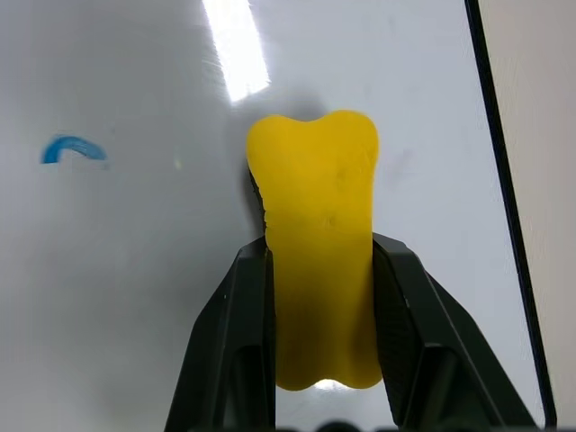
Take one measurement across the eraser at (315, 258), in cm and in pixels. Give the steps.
Physical size ~ 6.4 cm
Edges: (312, 121), (318, 381)
Size in pixels = sqrt((318 - 312)**2 + (381 - 121)**2) = 260 px
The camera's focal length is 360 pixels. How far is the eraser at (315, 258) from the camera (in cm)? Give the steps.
Distance from the camera = focal length * physical size / size in pixels = 360 * 6.4 / 260 = 8.9 cm
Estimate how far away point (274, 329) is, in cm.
7.9
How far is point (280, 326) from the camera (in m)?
0.09
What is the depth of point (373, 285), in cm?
8.5
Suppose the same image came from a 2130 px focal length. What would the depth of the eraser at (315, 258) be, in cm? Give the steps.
Distance from the camera = focal length * physical size / size in pixels = 2130 * 6.4 / 260 = 52.4 cm
